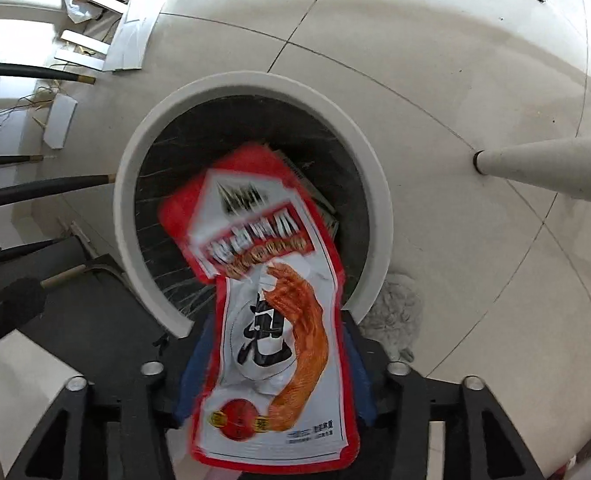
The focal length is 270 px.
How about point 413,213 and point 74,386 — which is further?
point 413,213

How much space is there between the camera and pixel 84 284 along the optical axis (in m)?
0.526

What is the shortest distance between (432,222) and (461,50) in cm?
35.3

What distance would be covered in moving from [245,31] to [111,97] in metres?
0.400

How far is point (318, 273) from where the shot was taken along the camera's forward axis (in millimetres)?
115

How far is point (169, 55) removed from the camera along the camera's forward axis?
469mm

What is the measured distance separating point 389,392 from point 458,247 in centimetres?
46.7

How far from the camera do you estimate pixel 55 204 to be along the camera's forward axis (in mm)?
645

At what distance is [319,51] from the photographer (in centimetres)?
41.5

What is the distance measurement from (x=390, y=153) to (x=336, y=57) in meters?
0.203

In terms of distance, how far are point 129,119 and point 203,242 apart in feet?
2.016

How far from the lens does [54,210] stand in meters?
0.652

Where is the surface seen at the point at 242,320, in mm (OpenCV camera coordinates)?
(-21, 32, 103)

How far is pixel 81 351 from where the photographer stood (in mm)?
396

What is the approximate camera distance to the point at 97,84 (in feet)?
1.713

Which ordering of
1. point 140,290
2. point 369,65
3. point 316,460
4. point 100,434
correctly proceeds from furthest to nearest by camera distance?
point 369,65 > point 140,290 > point 316,460 > point 100,434

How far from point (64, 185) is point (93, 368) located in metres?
0.383

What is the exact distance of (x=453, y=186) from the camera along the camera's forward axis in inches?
16.58

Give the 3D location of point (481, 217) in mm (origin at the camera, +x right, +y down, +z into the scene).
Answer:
(347, -43, 417)

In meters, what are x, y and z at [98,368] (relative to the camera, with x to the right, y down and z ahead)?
(-0.393, 0.259, 0.396)

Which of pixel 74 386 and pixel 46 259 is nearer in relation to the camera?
pixel 74 386

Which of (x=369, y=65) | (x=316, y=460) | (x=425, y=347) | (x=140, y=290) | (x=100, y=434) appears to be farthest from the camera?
(x=425, y=347)

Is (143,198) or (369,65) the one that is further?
(369,65)
